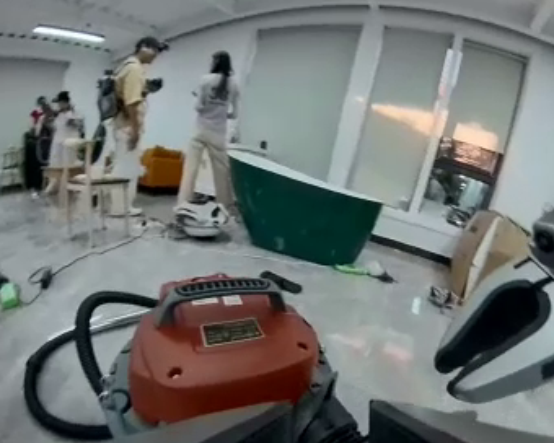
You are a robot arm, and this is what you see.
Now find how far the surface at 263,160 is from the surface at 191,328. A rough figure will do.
2.18 metres.
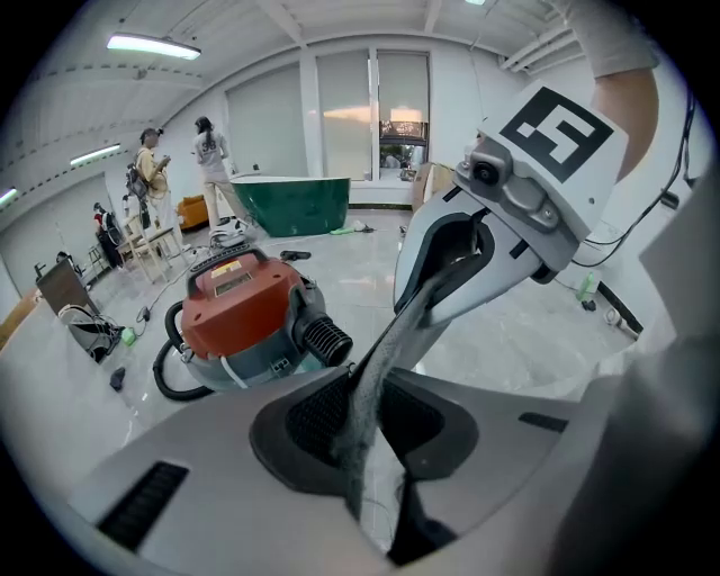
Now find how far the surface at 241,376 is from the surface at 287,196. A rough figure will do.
1.55 metres.
